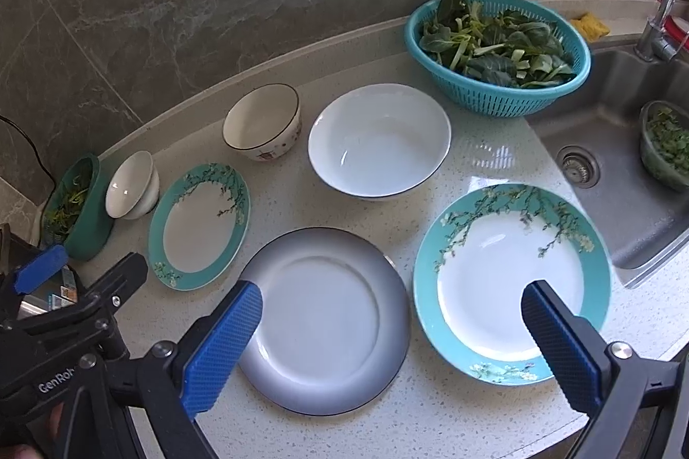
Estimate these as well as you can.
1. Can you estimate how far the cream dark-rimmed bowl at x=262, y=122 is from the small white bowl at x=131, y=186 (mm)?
The 3D distance between the small white bowl at x=131, y=186 and the cream dark-rimmed bowl at x=262, y=122 comes to 264 mm.
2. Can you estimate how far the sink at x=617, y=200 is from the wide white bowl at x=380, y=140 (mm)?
The 3D distance between the wide white bowl at x=380, y=140 and the sink at x=617, y=200 comes to 528 mm.
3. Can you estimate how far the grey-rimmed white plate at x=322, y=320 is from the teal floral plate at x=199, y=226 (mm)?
The 3D distance between the teal floral plate at x=199, y=226 and the grey-rimmed white plate at x=322, y=320 comes to 226 mm.
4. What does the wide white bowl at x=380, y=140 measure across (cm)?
Edge to edge, the wide white bowl at x=380, y=140 spans 16.2 cm.
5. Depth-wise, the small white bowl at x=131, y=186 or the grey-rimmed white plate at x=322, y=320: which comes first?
In the depth comparison of the small white bowl at x=131, y=186 and the grey-rimmed white plate at x=322, y=320, the closer one is the grey-rimmed white plate.
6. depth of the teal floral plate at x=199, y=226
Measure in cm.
Looking through the camera, the teal floral plate at x=199, y=226 is about 38.4 cm away.
